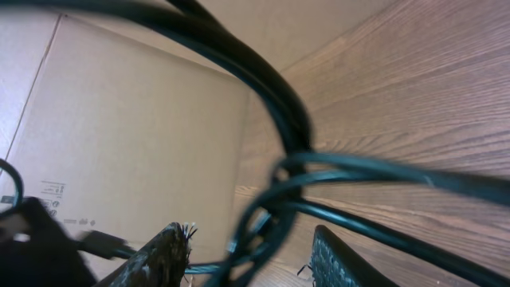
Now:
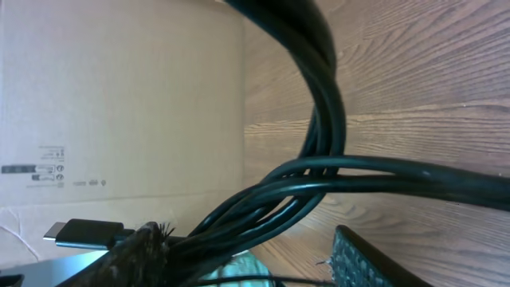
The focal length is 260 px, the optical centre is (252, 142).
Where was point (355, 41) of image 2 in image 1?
[336, 137]
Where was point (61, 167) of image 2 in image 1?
[57, 203]
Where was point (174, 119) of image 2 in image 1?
[172, 171]
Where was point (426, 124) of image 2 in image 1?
[385, 222]
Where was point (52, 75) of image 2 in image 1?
[71, 118]
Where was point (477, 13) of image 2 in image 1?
[423, 142]
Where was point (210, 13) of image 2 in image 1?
[221, 82]
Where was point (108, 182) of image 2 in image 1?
[97, 222]
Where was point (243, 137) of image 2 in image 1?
[233, 196]
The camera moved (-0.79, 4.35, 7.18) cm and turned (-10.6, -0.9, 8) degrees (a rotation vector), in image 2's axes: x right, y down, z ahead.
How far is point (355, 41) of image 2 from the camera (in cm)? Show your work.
In image 1: (336, 137)
Lens distortion: small
With the camera's turn undone = (336, 137) rotated by (10.6, 0.9, -8) degrees = (338, 76)
Parallax in y = 76 - 41 = 35 px
Pixels from centre = 76 - 142 = -66 px
Depth = (focal length * move down - pixels from centre * move ahead) / parallax = (260 * 4.35 - (-66) * 7.18) / 35 = (1131 - (-473.88)) / 35 = 1604.88 / 35 = 45.9 cm
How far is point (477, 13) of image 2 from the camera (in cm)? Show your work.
In image 1: (423, 142)
Lens distortion: small
With the camera's turn undone = (423, 142) rotated by (10.6, 0.9, -8) degrees = (428, 68)
Parallax in y = 68 - 13 = 55 px
Pixels from centre = 68 - 142 = -74 px
Depth = (focal length * move down - pixels from centre * move ahead) / parallax = (260 * 4.35 - (-74) * 7.18) / 55 = (1131 - (-531.32)) / 55 = 1662.32 / 55 = 30.2 cm
